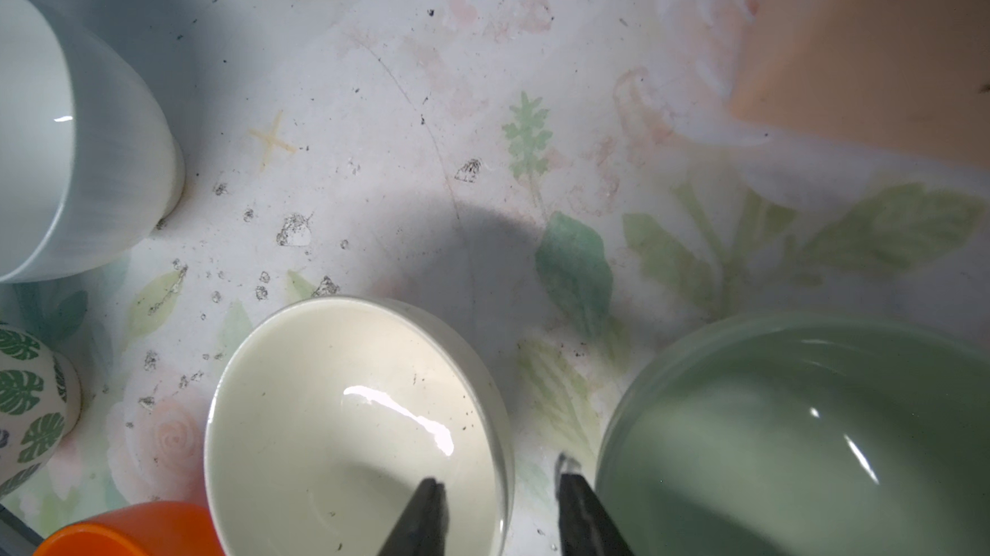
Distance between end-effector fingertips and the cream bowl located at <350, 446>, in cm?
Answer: approximately 11.9cm
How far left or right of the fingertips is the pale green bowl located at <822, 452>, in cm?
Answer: right by 11.8cm
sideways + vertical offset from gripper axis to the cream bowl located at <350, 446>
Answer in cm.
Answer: left by 7.0cm, down by 6.7cm
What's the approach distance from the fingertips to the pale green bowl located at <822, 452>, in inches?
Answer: approximately 1.3in
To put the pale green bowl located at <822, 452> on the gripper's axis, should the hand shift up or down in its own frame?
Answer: down
